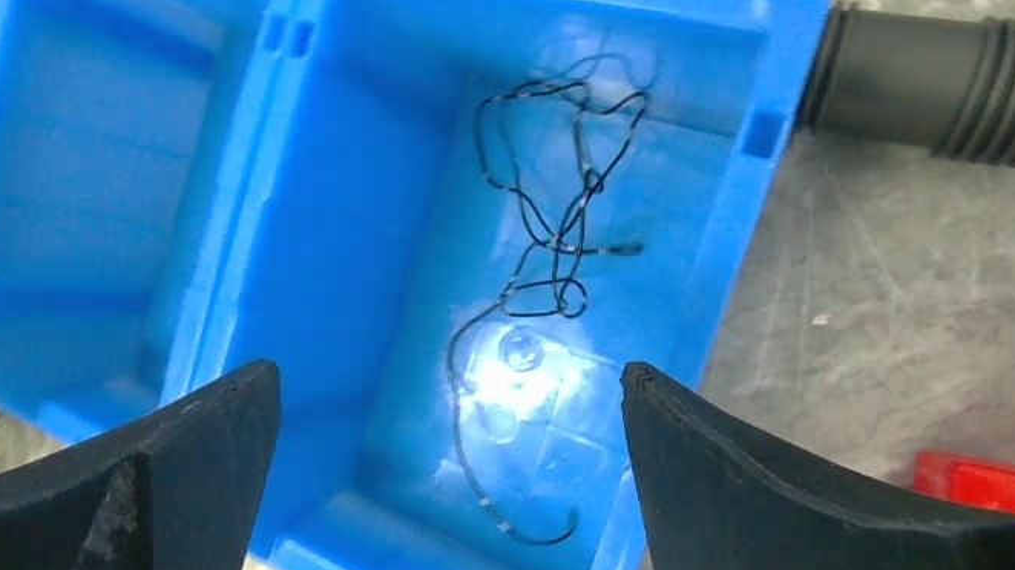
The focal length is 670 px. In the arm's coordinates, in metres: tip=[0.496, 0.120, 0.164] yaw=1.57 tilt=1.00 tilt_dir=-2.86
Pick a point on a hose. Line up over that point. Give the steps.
Hose: at (975, 78)
Going straight down, the gripper lands at: (596, 354)
Error right in the image ≈ 0.129 m
Error up in the image ≈ 0.086 m
Image right, in the arm's axes = (cos(yaw), sin(yaw)) = (cos(1.57), sin(1.57)) = (0.001, 1.000)
Image up, in the arm's axes = (-sin(yaw), cos(yaw)) = (-1.000, 0.001)
Move = error right × image right + error up × image up = 0.129 × (0.001, 1.000) + 0.086 × (-1.000, 0.001) = (-0.086, 0.129) m
New position = tip + move = (0.496, 0.120) + (-0.086, 0.129) = (0.410, 0.249) m
Length of the move = √((-0.086)² + 0.129²) = 0.155 m
Lined up already (within 0.02 m)? 0.155 ≥ 0.02, so no
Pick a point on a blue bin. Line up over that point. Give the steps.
Blue bin: at (278, 155)
Going straight down, the gripper lands at: (596, 354)
Error right in the image ≈ -0.076 m
Error up in the image ≈ 0.066 m
Image right, in the arm's axes = (cos(yaw), sin(yaw)) = (cos(1.57), sin(1.57)) = (0.001, 1.000)
Image up, in the arm's axes = (-sin(yaw), cos(yaw)) = (-1.000, 0.001)
Move = error right × image right + error up × image up = -0.076 × (0.001, 1.000) + 0.066 × (-1.000, 0.001) = (-0.066, -0.076) m
New position = tip + move = (0.496, 0.120) + (-0.066, -0.076) = (0.430, 0.044) m
Length of the move = √((-0.066)² + (-0.076)²) = 0.101 m
Lined up already (within 0.02 m)? 0.101 ≥ 0.02, so no
